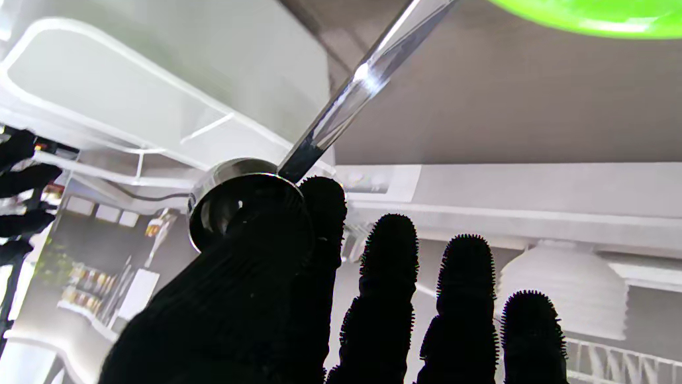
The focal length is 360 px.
Which is at less depth: the spot at pixel (409, 69) or the spot at pixel (314, 106)?
A: the spot at pixel (409, 69)
B: the spot at pixel (314, 106)
B
The spot at pixel (406, 270) vs the spot at pixel (191, 149), which is nearer the lens?
A: the spot at pixel (406, 270)
B: the spot at pixel (191, 149)
A
Give the depth of the spot at pixel (359, 156) relative to the camera.
A: 14 inches
B: 21 inches
B
How far are the spot at pixel (489, 222) and the spot at pixel (314, 106) from each other?
A: 11 inches
B: 17 inches
C: 26 inches
D: 7 inches
A
